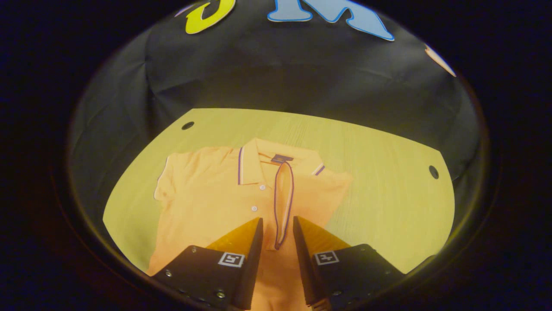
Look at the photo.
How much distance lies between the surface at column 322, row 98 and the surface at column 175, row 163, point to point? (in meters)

0.436m

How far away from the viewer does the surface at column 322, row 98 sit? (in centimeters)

34.6cm

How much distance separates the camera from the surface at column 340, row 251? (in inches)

2.7in

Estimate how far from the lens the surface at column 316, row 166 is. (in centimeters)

26.6cm

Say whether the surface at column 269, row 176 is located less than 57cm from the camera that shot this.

yes

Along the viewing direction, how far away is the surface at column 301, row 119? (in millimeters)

403mm

